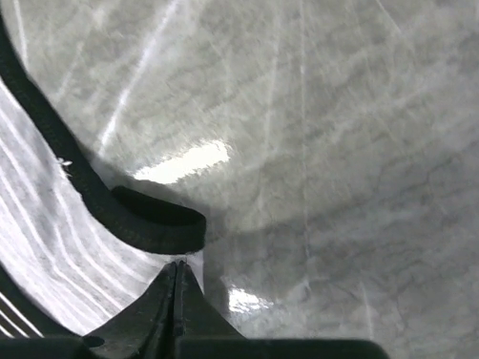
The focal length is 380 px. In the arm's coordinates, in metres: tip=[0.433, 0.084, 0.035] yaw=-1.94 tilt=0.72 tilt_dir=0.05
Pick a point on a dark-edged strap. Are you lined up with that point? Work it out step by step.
Dark-edged strap: at (144, 216)
Spot straight below the gripper: (195, 258)
Gap right in the image: about -0.024 m
Gap up in the image: about 0.018 m
Image right, in the arm's axes = (cos(yaw), sin(yaw)) = (cos(-1.94), sin(-1.94)) = (-0.361, -0.933)
Image up, in the arm's axes = (-sin(yaw), cos(yaw)) = (0.933, -0.361)
Move = gap right * image right + gap up * image up = -0.024 * (-0.361, -0.933) + 0.018 * (0.933, -0.361) = (0.025, 0.016) m
New position = tip + move = (0.433, 0.084) + (0.025, 0.016) = (0.458, 0.100) m
Distance to move = sqrt(0.025^2 + 0.016^2) = 0.030 m
Lined up (within 0.02 m)? 0.030 >= 0.02, so no
